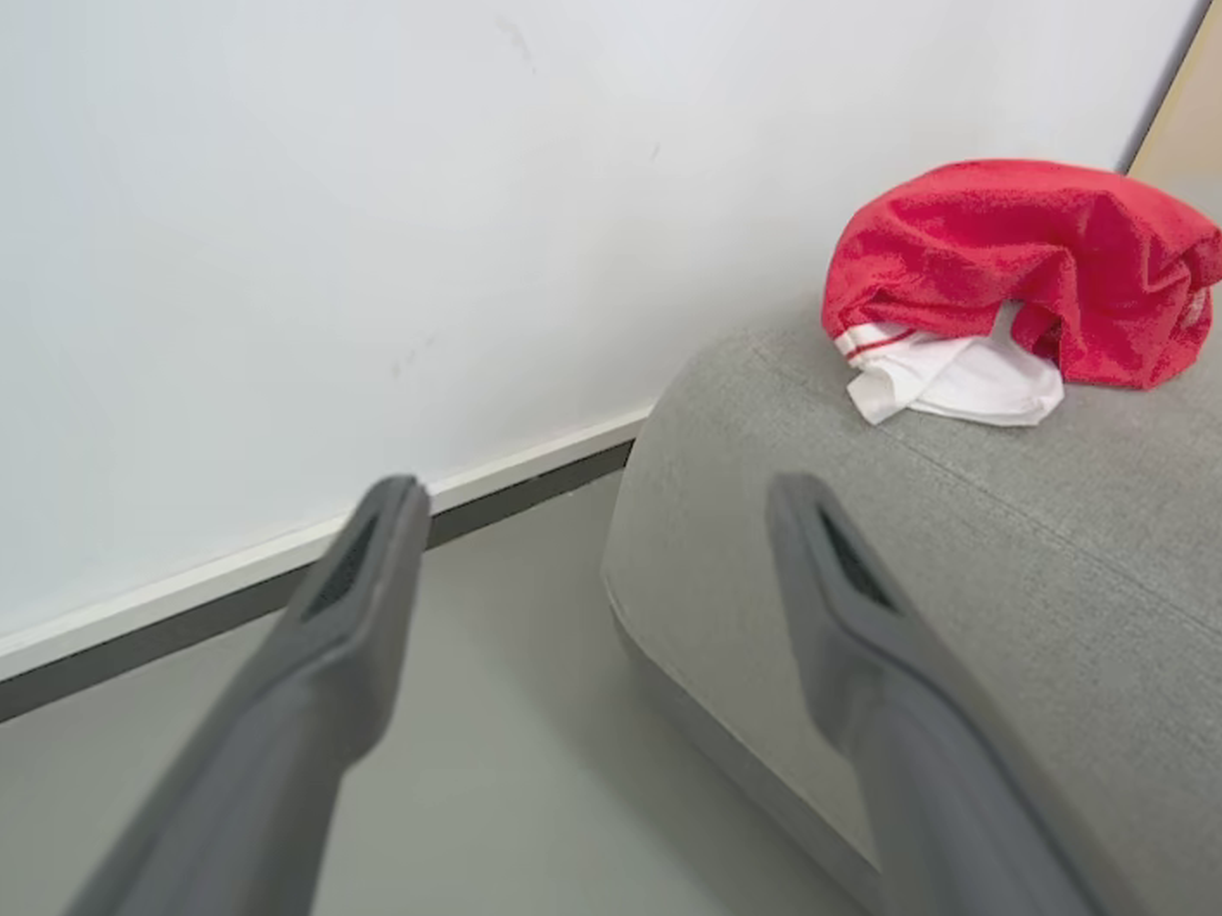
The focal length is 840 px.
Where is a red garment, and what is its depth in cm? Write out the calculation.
Pixel: (1056, 237)
Edges: (837, 246), (1206, 288)
Size in pixels = √((1206 - 837)² + (288 - 246)²) = 371 px
Real size ≈ 20.0 cm
Distance from the camera = focal length × real size / size in pixels = 840 × 20.0 / 371 = 45.3 cm
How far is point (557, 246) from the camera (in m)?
0.679
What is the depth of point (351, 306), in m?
0.578
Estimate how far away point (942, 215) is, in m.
0.437
